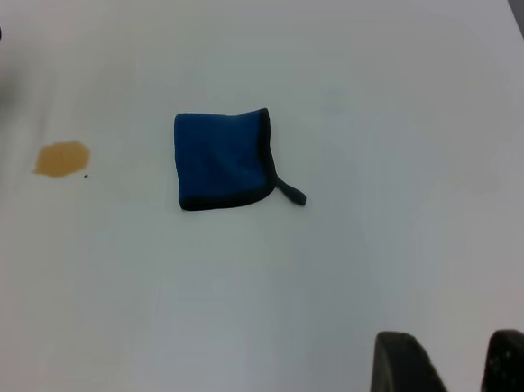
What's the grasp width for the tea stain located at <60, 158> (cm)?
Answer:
about 5.8 cm
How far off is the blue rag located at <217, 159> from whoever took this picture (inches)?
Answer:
about 23.0 in
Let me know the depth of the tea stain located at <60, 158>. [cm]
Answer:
about 61.0 cm
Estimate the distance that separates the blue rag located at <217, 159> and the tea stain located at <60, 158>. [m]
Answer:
about 0.176 m
